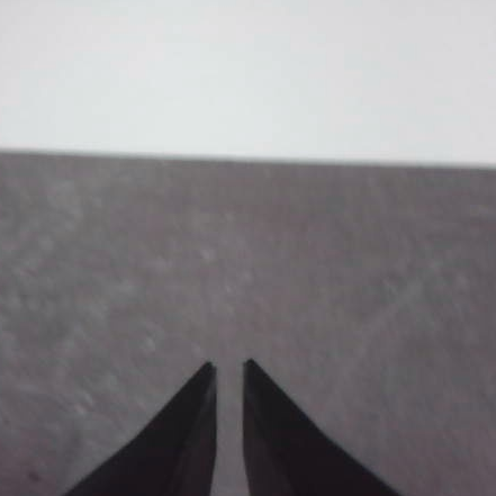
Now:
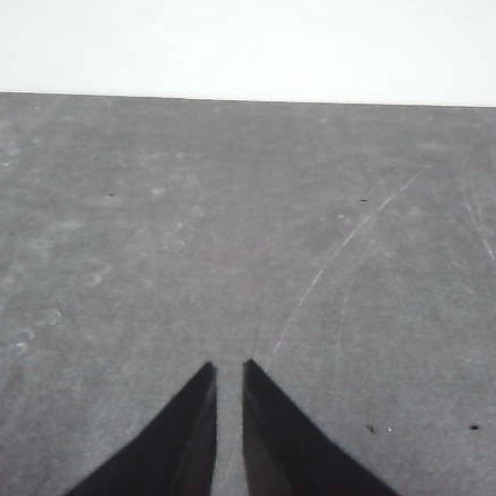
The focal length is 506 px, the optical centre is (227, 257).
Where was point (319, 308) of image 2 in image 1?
[363, 381]
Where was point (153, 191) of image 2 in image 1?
[204, 254]
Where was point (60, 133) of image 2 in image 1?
[119, 195]
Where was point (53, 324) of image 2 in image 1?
[108, 387]
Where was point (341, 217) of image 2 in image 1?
[386, 284]
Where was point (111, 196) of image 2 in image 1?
[164, 258]
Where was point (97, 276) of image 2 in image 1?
[149, 339]
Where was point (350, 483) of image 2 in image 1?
on the gripper
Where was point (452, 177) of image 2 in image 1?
out of view
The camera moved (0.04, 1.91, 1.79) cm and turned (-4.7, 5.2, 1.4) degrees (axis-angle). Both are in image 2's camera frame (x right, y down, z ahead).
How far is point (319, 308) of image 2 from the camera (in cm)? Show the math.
In image 1: (363, 381)
Lens distortion: small
Without the rotation = (363, 381) rotated by (4.7, -5.2, -1.4) degrees = (315, 333)
Parallax in y = 333 - 308 = 25 px
Pixels from centre = 333 - 257 = 76 px
Depth = (focal length × move down - pixels from centre × move ahead) / parallax = (506 × 1.91 - 76 × 1.79) / 25 = (966.46 - 136.04) / 25 = 830.42 / 25 = 33.2 cm
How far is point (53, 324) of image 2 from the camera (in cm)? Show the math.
In image 1: (108, 387)
Lens distortion: small
Without the rotation = (108, 387) rotated by (4.7, -5.2, -1.4) degrees = (64, 350)
Parallax in y = 350 - 324 = 26 px
Pixels from centre = 350 - 257 = 93 px
Depth = (focal length × move down - pixels from centre × move ahead) / parallax = (506 × 1.91 - 93 × 1.79) / 26 = (966.46 - 166.47) / 26 = 799.99 / 26 = 30.8 cm
